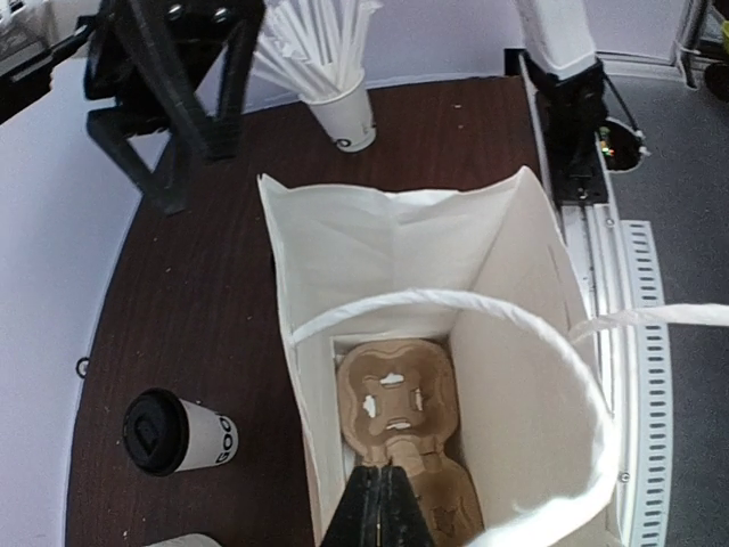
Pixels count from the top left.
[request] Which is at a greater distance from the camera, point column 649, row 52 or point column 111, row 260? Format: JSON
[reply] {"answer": "point column 111, row 260"}
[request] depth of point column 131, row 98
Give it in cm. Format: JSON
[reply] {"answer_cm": 16.8}
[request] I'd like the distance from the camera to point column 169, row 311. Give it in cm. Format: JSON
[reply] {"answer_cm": 51.1}
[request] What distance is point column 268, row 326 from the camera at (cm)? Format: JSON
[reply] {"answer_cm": 45.4}
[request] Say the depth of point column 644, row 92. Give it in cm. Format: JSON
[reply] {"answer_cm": 43.5}
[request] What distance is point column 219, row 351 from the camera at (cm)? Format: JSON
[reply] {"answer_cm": 46.0}
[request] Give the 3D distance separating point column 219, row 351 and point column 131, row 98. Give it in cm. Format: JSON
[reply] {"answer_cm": 35.3}
